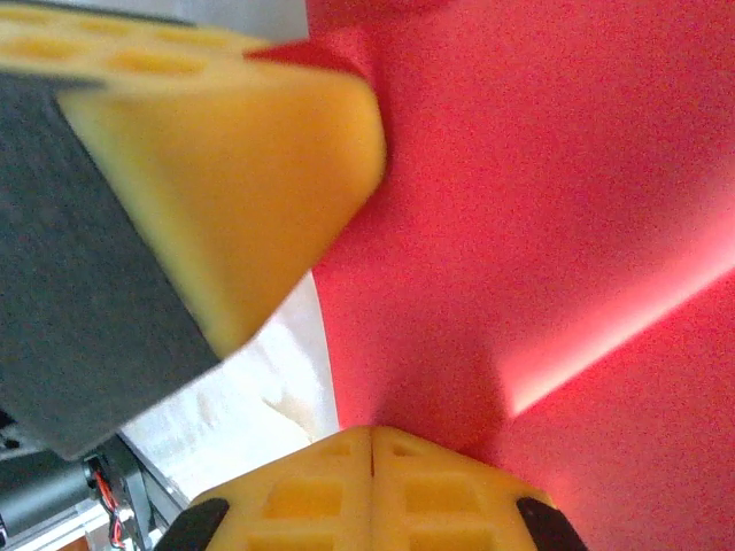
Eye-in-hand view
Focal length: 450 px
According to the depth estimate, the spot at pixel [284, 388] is 12 centimetres from the camera.
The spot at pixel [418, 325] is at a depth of 8 centimetres.
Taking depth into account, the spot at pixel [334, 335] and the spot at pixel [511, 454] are 4 centimetres apart.
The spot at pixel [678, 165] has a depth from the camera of 5 centimetres.
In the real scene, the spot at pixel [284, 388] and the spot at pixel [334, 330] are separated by 3 centimetres, point to point.
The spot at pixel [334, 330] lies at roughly 9 centimetres from the camera.
